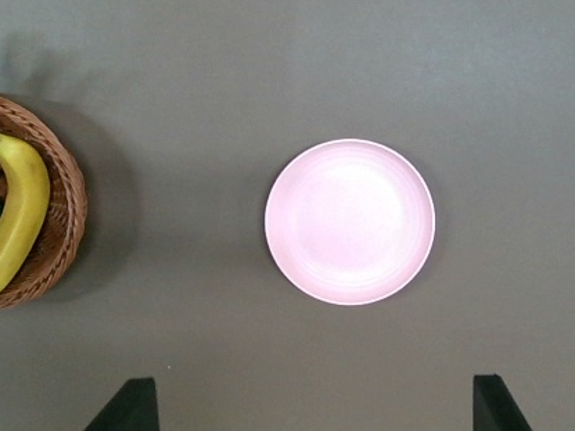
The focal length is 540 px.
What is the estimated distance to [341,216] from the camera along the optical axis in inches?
25.01

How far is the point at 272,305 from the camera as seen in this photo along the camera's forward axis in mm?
677

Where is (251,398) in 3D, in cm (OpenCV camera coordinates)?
(-4.4, 23.4, 70.7)

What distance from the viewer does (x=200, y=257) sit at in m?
0.677

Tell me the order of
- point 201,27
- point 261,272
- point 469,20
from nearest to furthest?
point 469,20
point 201,27
point 261,272

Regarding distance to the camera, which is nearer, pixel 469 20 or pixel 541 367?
pixel 469 20

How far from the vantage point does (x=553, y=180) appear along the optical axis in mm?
599

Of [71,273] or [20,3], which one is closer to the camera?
[20,3]

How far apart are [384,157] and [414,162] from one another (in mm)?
39

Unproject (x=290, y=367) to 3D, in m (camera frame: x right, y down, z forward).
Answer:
(0.005, 0.192, 0.691)

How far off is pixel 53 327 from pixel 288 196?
35.2 centimetres

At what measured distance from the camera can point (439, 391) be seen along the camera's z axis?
67.1cm

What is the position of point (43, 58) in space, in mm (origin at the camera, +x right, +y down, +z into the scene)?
(-283, -184, 652)

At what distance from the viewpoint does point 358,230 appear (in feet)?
2.087

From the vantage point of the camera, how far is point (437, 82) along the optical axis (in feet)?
1.952

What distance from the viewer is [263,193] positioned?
64.9 cm

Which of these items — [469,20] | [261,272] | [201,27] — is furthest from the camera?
[261,272]

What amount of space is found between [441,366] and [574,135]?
0.325 m

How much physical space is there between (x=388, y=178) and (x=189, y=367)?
13.81 inches

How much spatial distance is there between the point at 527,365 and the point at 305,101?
425 mm

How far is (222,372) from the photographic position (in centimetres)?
70.5

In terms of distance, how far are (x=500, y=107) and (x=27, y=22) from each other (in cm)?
55.7

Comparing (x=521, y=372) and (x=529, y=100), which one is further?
(x=521, y=372)
